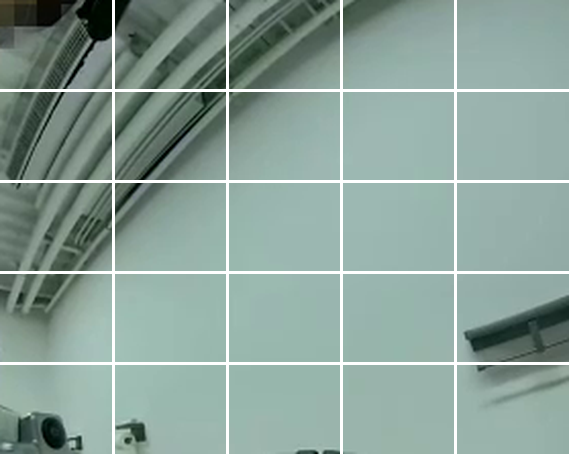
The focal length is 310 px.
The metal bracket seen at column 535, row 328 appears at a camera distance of 47.4 cm.
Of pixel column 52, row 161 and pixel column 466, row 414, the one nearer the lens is pixel column 466, row 414.
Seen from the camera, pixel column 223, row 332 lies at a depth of 115.1 cm.
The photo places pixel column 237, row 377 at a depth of 102.5 cm.
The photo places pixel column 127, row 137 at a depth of 167.3 cm.
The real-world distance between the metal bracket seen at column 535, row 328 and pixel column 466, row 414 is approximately 26.3 cm.
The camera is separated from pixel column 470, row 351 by 60.3 cm.
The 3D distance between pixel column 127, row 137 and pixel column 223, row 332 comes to 123.4 cm.
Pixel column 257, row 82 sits 166.3 cm from the camera.
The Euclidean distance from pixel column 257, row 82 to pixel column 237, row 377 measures 147.2 cm.
